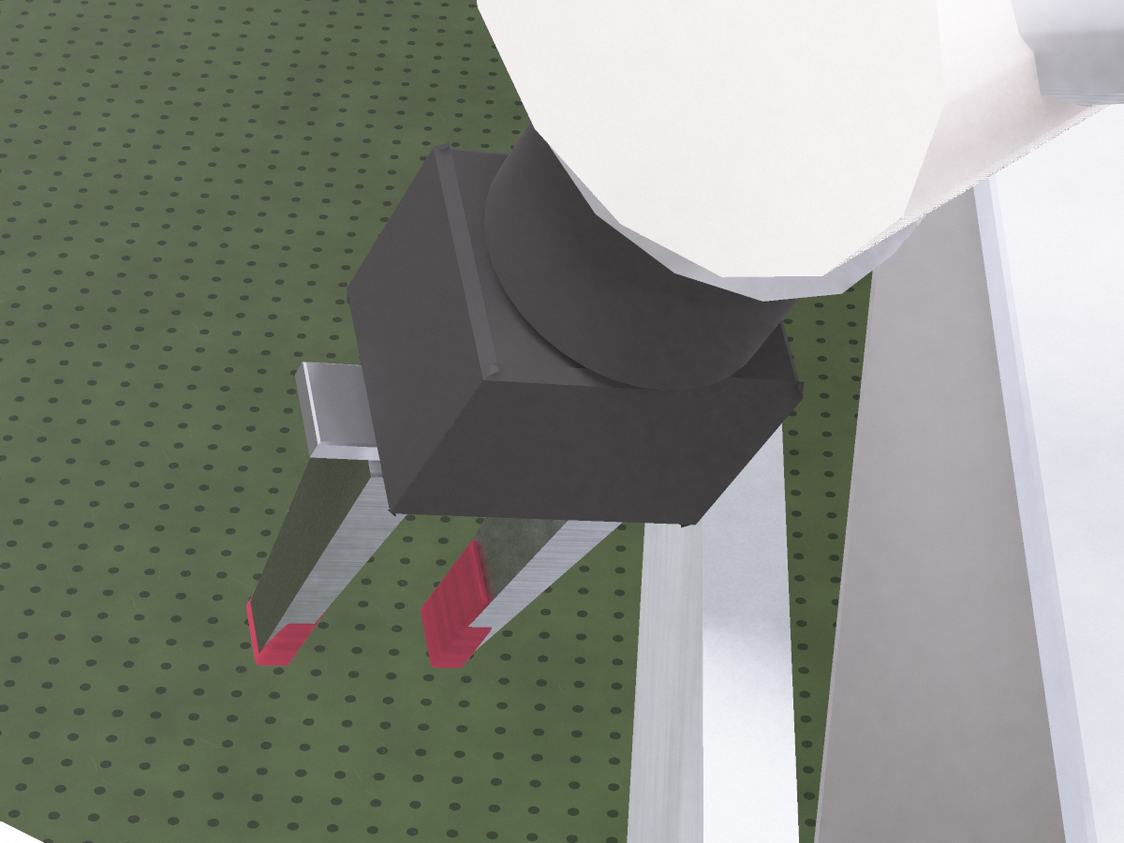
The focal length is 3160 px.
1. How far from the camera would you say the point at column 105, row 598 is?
That's 2.17 meters.
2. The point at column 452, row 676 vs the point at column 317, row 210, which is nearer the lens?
I'd say the point at column 452, row 676.
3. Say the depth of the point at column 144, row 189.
2.61 meters from the camera.
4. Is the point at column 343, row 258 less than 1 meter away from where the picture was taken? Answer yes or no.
no
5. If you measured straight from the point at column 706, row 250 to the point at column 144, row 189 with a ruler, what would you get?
Close to 2.13 meters.
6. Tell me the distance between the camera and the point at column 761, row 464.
I'd say 0.77 meters.
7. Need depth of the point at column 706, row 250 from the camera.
Looks like 0.53 meters.
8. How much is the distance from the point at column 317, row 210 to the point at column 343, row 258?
That's roughly 0.08 meters.
